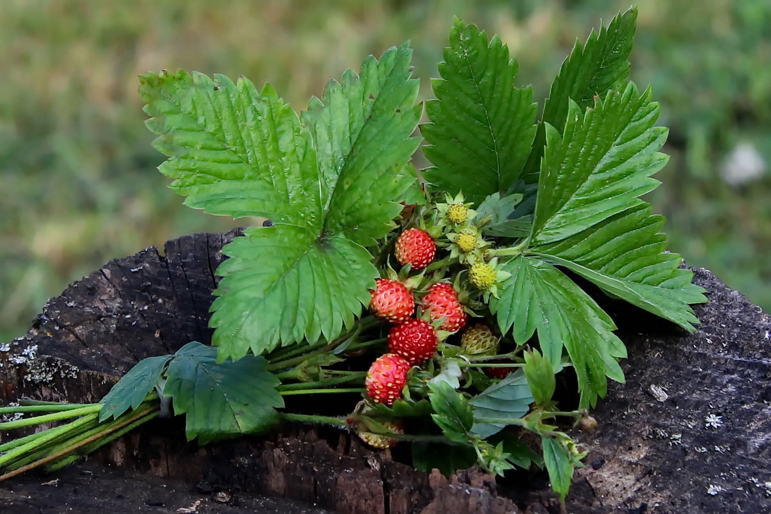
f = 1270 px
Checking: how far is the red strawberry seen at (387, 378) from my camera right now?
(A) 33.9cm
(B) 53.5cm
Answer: (A)
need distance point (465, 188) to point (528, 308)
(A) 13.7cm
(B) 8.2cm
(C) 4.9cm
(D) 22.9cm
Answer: (C)
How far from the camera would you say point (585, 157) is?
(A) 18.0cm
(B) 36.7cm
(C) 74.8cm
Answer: (B)
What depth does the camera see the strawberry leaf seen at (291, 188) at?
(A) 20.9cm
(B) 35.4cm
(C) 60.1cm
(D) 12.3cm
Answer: (B)
